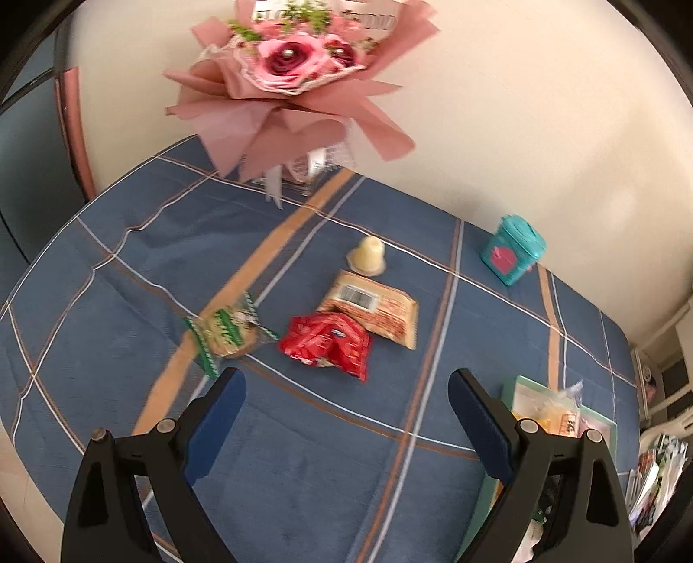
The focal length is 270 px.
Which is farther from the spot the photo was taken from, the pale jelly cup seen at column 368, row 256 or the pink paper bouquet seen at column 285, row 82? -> The pale jelly cup
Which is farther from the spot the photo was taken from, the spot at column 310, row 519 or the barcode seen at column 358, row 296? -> The barcode seen at column 358, row 296
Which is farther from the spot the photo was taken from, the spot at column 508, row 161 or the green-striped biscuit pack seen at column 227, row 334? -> The spot at column 508, row 161
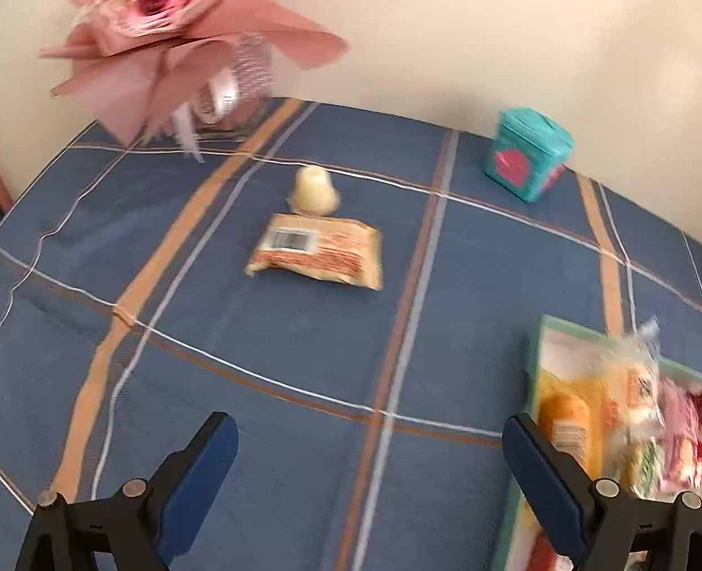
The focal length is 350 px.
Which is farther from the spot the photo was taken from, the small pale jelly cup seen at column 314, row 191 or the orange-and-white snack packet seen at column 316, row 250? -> The small pale jelly cup
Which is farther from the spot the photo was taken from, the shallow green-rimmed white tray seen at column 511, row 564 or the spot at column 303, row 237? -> The spot at column 303, row 237
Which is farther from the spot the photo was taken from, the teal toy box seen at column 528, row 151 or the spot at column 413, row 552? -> The teal toy box seen at column 528, row 151
